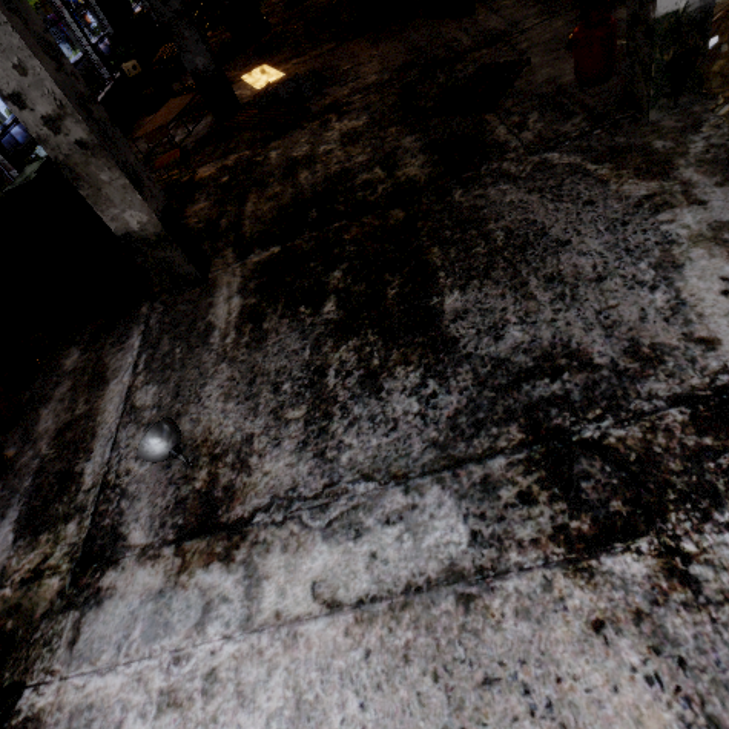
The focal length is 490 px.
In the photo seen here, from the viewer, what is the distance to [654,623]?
2.67 metres

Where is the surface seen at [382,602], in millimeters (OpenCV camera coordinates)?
(109, 1457, 3171)

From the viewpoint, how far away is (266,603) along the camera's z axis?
3.41m

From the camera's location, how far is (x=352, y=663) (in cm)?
302

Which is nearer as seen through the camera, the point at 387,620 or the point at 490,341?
the point at 387,620

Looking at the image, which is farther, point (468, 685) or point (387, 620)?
point (387, 620)

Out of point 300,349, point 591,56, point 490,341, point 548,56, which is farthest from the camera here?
point 548,56

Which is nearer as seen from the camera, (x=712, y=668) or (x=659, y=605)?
(x=712, y=668)

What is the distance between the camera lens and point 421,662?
9.56 ft

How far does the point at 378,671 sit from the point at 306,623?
545 mm

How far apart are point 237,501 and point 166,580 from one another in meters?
0.73

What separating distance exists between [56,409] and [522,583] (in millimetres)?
5216

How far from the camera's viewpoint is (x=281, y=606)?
3.36 metres

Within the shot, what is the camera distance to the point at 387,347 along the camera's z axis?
447 centimetres

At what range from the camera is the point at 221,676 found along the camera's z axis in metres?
3.22

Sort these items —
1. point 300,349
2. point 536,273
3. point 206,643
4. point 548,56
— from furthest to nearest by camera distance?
point 548,56
point 300,349
point 536,273
point 206,643

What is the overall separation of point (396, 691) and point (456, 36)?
9992 millimetres

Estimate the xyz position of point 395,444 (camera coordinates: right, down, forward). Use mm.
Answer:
(230, 595, 3830)

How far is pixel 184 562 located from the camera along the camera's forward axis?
3807mm

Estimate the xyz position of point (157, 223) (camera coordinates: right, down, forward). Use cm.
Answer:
(-238, -163, 546)

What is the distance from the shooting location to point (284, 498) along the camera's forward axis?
3863 mm

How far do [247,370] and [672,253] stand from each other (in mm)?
3934

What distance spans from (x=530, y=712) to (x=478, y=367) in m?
2.21
